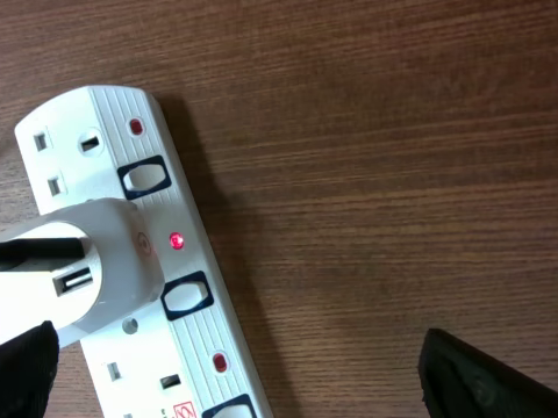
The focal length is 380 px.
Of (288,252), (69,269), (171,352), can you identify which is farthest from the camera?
(288,252)

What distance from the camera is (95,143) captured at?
0.535 feet

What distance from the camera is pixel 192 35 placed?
0.598 ft

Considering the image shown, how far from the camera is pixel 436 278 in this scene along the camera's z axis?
167 millimetres

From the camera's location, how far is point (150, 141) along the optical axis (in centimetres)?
16.5

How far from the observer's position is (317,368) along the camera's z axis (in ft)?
0.560

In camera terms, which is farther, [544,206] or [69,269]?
[544,206]

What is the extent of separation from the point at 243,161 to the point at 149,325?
84 mm

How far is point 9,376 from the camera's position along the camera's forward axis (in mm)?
70

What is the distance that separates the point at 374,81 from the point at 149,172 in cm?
10.8

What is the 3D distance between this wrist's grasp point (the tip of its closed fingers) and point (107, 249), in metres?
0.061

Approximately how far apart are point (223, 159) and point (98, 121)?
0.059 m

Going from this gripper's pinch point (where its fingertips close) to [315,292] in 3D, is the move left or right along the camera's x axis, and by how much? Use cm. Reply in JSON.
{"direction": "right", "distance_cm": 2.6}

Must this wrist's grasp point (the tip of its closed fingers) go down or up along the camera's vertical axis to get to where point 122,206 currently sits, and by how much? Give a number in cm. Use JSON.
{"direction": "up", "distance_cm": 3.6}

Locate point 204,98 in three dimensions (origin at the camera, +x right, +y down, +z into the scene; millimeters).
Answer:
(-37, -54, 181)

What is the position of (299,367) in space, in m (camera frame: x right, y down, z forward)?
(0.009, 0.072, 0.172)

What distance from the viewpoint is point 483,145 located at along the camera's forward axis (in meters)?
0.167

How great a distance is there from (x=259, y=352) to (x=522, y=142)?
0.144 m

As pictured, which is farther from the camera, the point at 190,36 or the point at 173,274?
the point at 190,36

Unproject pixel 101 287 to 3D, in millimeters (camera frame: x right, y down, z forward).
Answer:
(-60, 26, 121)

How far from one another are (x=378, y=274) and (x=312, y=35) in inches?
4.43

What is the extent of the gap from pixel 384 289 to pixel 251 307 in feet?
0.194

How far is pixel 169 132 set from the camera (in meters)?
0.177

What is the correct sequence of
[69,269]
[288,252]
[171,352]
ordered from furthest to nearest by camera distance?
[288,252]
[171,352]
[69,269]

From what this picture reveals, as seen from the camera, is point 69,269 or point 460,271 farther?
point 460,271

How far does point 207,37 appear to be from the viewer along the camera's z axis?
18.1cm

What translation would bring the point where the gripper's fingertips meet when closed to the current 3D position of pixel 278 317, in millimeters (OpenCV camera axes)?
(10, 15, 79)
